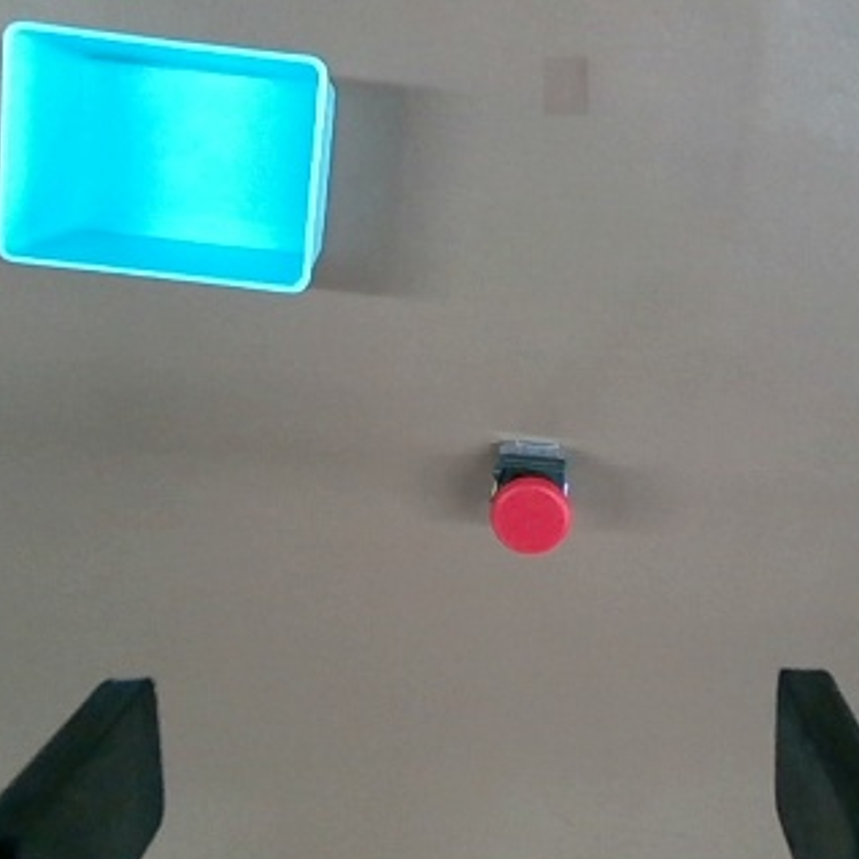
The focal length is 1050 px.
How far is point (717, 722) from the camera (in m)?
0.61
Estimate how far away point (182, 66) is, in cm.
53.0
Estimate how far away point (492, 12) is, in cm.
53.9
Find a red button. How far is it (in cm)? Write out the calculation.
Location: (528, 509)
Edges: (492, 514), (568, 514)
Size in the image = 568 − 492 = 76 px
Actual size ≈ 3.6 cm
Distance from the camera = focal length × actual size / size in the image = 1050 × 3.6 / 76 = 49.7 cm
